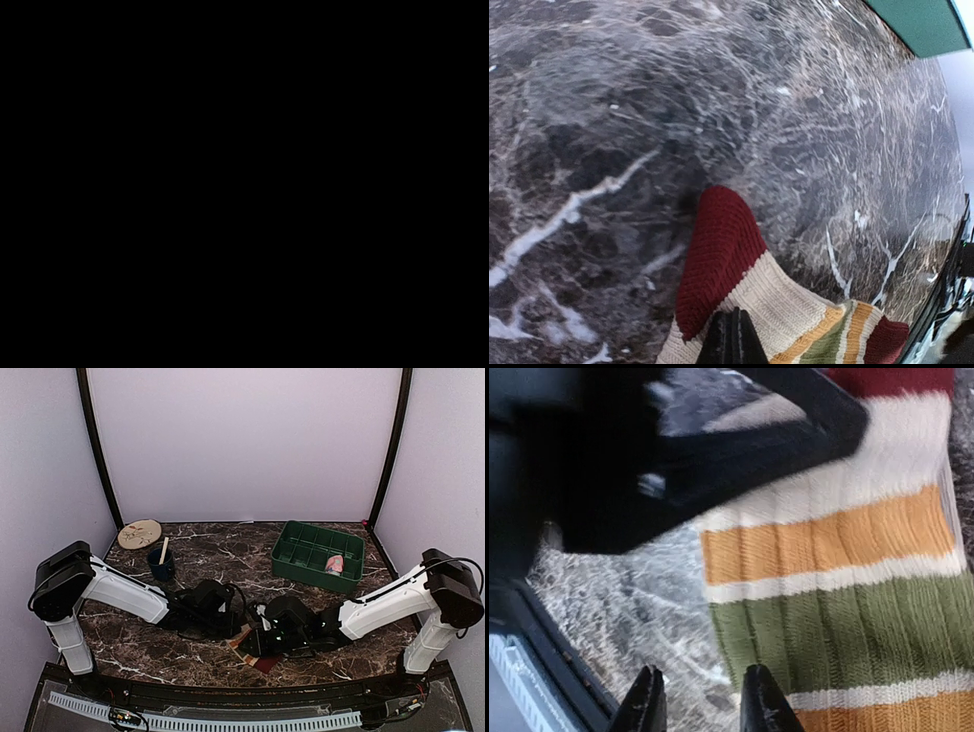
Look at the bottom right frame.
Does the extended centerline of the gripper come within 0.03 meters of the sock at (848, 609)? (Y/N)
N

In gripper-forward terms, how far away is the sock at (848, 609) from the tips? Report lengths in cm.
Roughly 2.7 centimeters

